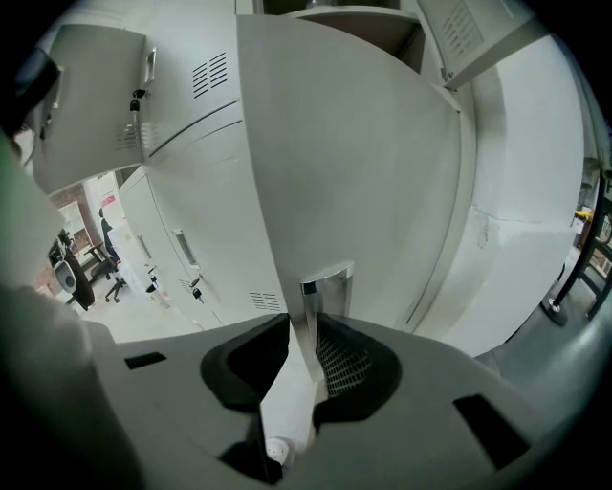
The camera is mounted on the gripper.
> What distance separates the locker door at (354, 173) from the camera? (Unit: inches) Answer in a sentence.
The locker door at (354, 173) is at a depth of 6.5 inches.
> depth check: the spot at pixel (404, 184) vs the spot at pixel (250, 215), which is farther
Answer in a sentence.
Of the spot at pixel (404, 184) and the spot at pixel (250, 215), the more distant from the viewpoint is the spot at pixel (250, 215).
> Can you tell how far the spot at pixel (201, 179) is from the camera? (Unit: inches) Answer in a sentence.
The camera sees the spot at pixel (201, 179) at a depth of 7.9 inches.
> In this image, is the spot at pixel (254, 121) over 4 inches away from the camera? True or false?
true
> Range to the spot at pixel (362, 245)? (Unit: inches) Answer in a sentence.
The photo places the spot at pixel (362, 245) at a depth of 8.2 inches.
> How much distance separates the camera from the spot at pixel (276, 190)? (Unit: inches) Answer in a sentence.
Measured from the camera, the spot at pixel (276, 190) is 7.6 inches away.
> So how far is the locker door at (354, 173) from the spot at pixel (250, 215)? (Unit: inches) Answer in a sentence.
The estimated distance from the spot at pixel (250, 215) to the locker door at (354, 173) is 6.4 inches.
